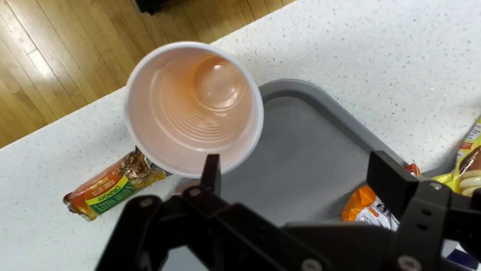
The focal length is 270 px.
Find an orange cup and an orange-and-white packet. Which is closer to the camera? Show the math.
Orange cup: pixel (180, 113), depth ≈ 24.3 cm
Orange-and-white packet: pixel (360, 203), depth ≈ 29.4 cm
Comparison: 24.3 < 29.4
Answer: orange cup
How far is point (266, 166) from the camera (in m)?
0.32
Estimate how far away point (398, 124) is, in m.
0.29
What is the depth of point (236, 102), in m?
0.28
